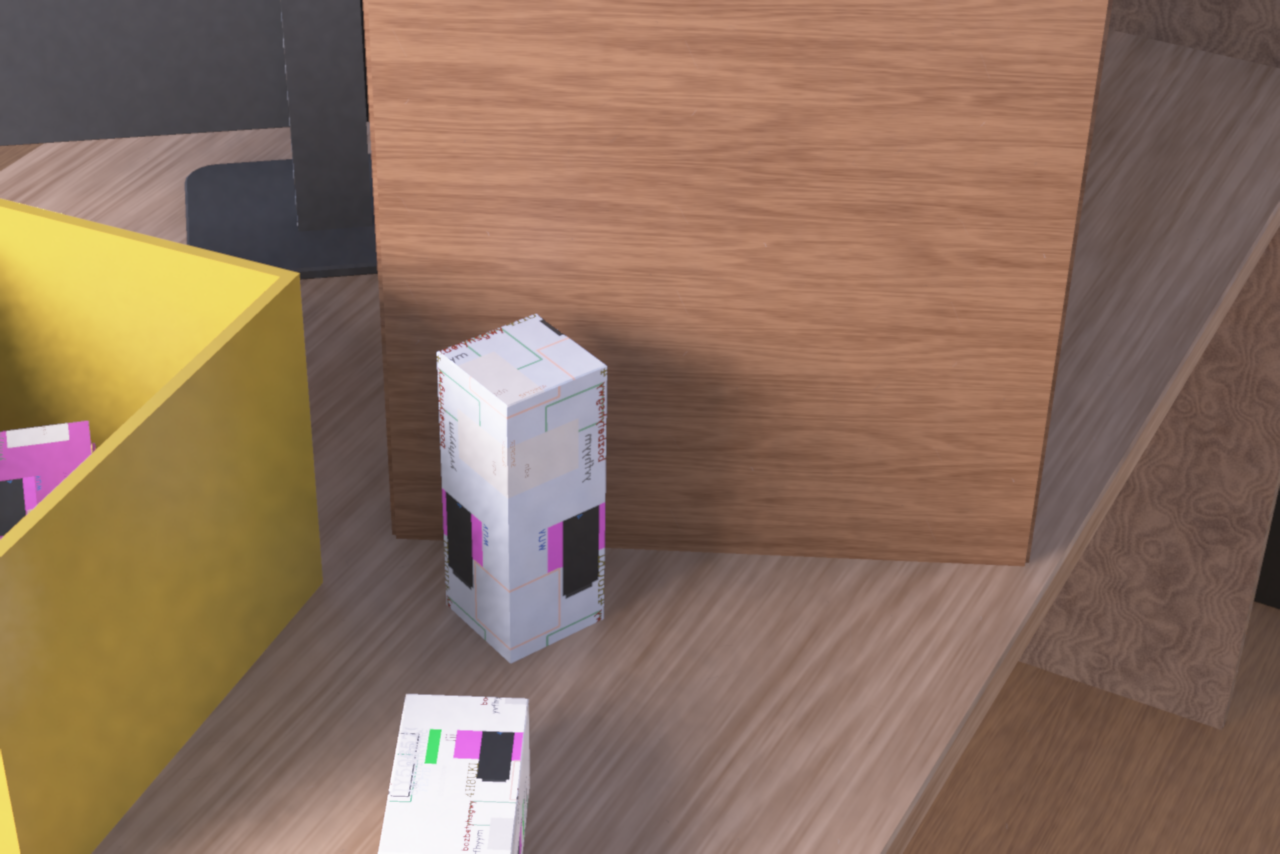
further back: pixel [1034, 361] or pixel [1068, 363] = pixel [1068, 363]
distance from camera to the box seen at [523, 484] (feet) = 4.2
the box seen at [523, 484] to pixel [1047, 73] dist (feet) = 1.2
d(pixel [643, 529], pixel [411, 83]) (feet) = 1.1
pixel [411, 83] distance to camera (feet) = 4.1
pixel [273, 501] depth estimate (feet) = 4.3
camera-to-pixel [1047, 73] distance (feet) = 4.1
depth of pixel [643, 529] (feet) = 4.7
